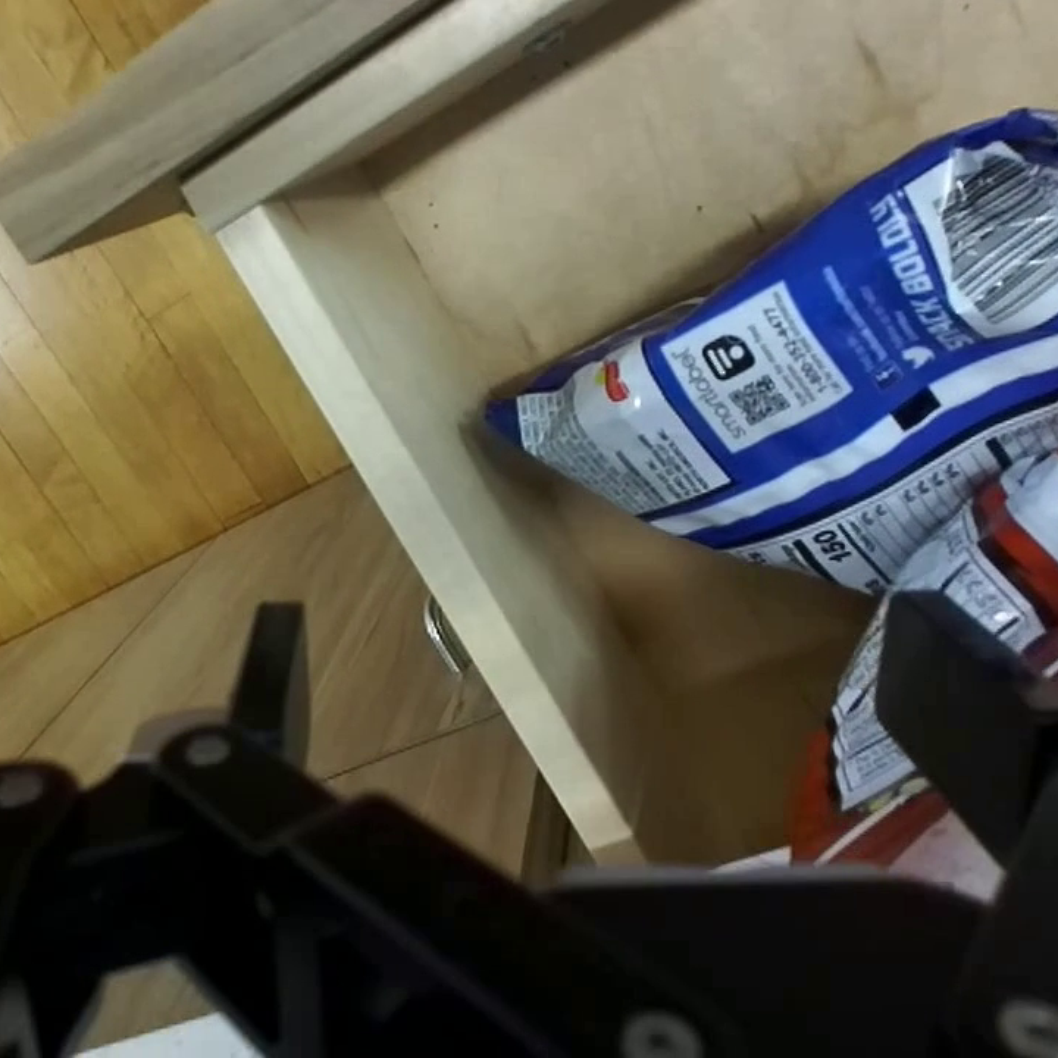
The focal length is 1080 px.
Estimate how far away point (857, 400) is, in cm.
23.2
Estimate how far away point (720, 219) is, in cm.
28.7
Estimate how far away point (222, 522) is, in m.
1.150
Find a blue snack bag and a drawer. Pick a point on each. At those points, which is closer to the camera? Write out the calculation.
Blue snack bag: pixel (791, 416), depth ≈ 23.7 cm
Drawer: pixel (531, 174), depth ≈ 29.3 cm
Depths: 23.7 < 29.3
Closer: blue snack bag
